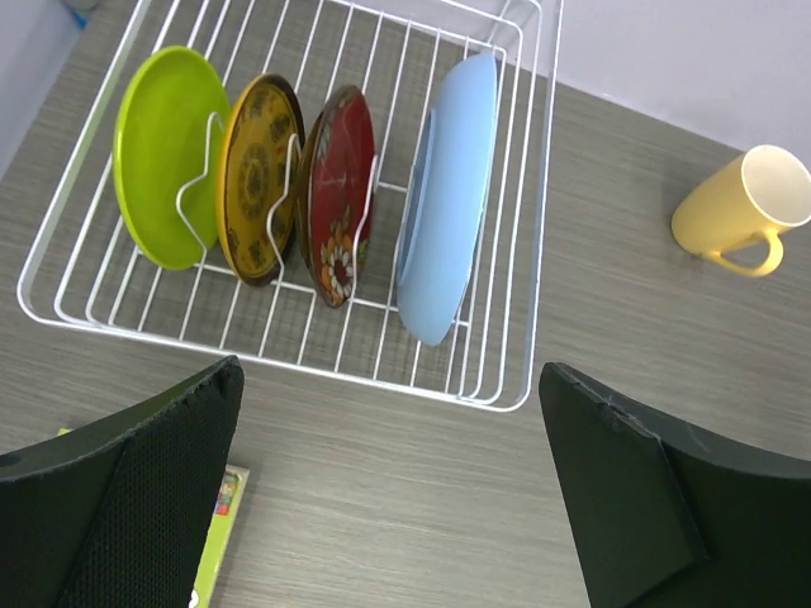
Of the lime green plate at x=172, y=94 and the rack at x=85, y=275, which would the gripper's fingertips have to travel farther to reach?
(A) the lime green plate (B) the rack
B
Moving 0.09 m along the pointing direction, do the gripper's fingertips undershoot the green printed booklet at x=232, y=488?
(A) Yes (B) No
B
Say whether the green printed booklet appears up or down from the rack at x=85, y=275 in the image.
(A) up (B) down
B
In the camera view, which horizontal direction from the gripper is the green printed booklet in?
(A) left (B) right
A
